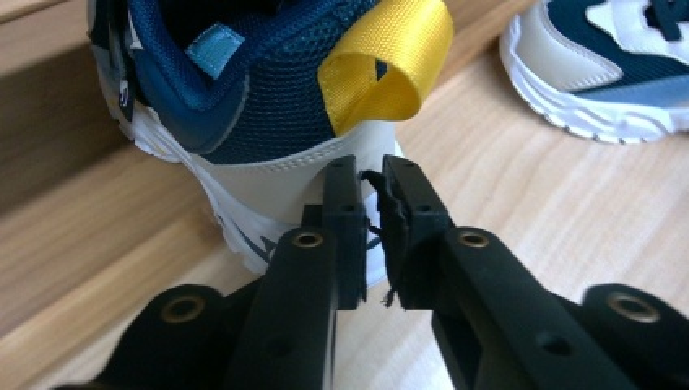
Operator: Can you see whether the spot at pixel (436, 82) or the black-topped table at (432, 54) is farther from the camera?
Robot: The camera can't see the black-topped table from here.
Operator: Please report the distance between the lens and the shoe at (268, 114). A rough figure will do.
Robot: The z-distance from the camera to the shoe at (268, 114) is 10 cm.
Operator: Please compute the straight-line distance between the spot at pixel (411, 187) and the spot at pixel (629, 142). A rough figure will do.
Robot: distance from the spot at pixel (411, 187) to the spot at pixel (629, 142) is roughly 20 cm
